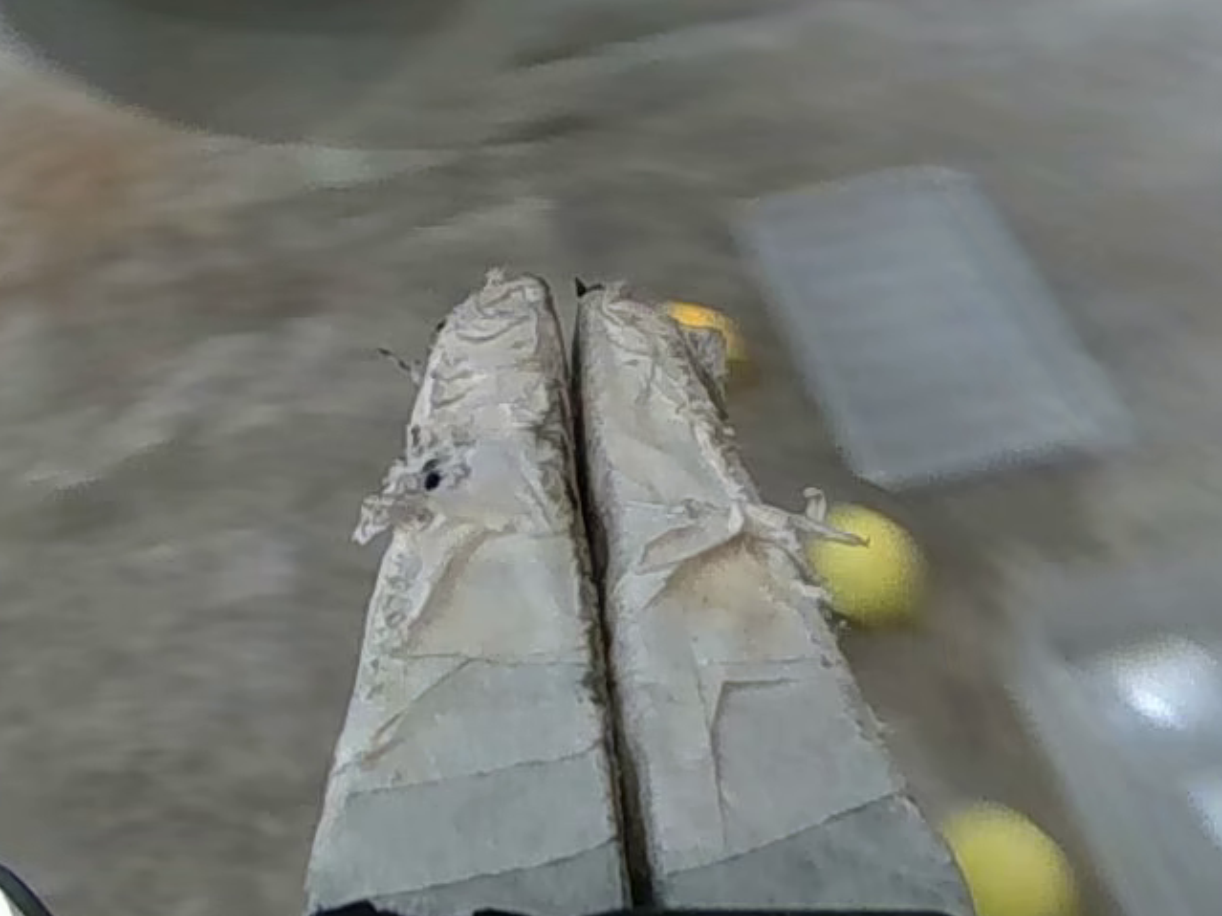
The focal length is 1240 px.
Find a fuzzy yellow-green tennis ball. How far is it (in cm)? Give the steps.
Position in the image: (874, 572)
Edge pixels: (867, 509), (867, 626)
Size in pixels = 626 - 509 = 117 px
Physical size ≈ 7.0 cm
Distance = focal length × physical size / size in pixels = 1240 × 7.0 / 117 = 74.2 cm
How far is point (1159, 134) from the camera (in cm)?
101.4
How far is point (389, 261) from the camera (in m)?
0.993
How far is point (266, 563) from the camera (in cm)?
83.6
